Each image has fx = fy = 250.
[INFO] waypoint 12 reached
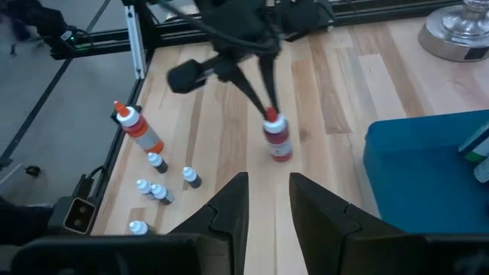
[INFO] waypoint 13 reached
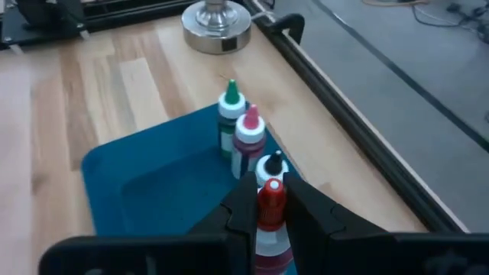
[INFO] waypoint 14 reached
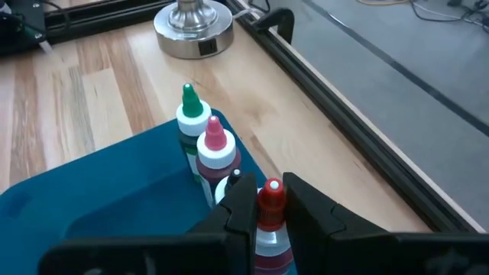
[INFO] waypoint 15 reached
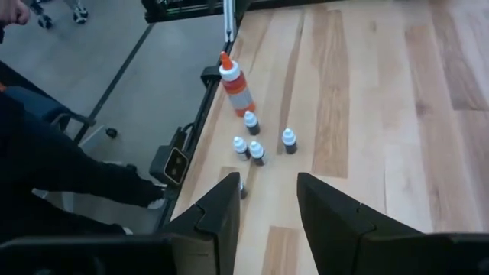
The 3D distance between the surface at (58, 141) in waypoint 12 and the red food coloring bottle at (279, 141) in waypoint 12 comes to 184.1 cm.
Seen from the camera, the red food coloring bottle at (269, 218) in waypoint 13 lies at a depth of 9.5 cm.
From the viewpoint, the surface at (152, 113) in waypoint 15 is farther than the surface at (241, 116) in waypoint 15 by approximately 131.6 cm.
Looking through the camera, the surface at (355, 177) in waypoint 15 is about 31.7 cm away.
